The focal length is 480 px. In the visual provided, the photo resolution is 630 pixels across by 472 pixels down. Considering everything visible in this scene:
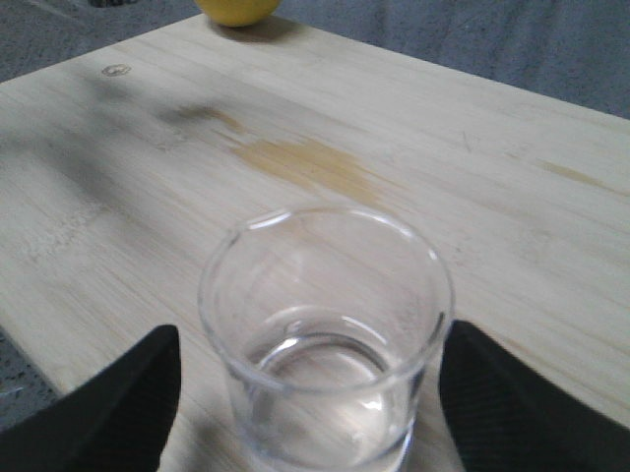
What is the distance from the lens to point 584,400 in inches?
5.50

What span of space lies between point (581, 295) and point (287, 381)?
0.349ft

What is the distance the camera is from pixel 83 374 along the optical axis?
147 millimetres

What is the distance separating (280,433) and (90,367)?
0.063 meters

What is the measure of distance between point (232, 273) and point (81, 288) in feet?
0.175

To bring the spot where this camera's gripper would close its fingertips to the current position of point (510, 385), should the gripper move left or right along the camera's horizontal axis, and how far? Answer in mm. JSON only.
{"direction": "right", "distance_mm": 33}

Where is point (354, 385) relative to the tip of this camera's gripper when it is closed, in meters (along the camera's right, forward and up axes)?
(0.010, 0.020, -0.014)

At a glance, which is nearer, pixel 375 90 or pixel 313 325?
pixel 313 325

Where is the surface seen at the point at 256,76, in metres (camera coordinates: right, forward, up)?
(-0.039, 0.303, 0.094)

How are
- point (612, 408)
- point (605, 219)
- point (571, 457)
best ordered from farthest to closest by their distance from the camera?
point (605, 219) > point (612, 408) > point (571, 457)

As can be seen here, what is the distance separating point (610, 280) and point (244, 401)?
0.135 m

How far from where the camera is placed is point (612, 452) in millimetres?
66

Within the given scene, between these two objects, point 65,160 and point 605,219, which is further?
point 65,160

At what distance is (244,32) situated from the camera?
35.4 centimetres

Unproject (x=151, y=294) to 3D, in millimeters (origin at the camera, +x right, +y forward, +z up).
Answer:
(-59, 170, -24)

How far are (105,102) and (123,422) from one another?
0.234 m

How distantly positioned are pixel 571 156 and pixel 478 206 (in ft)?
0.213

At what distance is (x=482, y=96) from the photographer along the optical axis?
28.0 cm

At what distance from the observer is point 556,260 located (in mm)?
182

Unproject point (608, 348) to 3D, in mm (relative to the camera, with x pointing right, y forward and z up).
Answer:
(91, 153, -39)

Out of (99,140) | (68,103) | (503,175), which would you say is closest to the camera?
(503,175)

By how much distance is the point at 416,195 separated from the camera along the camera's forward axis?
0.212 meters

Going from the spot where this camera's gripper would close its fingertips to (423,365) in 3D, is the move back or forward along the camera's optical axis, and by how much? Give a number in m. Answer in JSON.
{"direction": "forward", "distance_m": 0.028}

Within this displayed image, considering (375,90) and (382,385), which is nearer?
(382,385)

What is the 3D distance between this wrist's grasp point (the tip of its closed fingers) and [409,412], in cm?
3.8

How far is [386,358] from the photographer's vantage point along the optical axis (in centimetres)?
15.0

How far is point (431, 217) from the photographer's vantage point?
20.1 centimetres
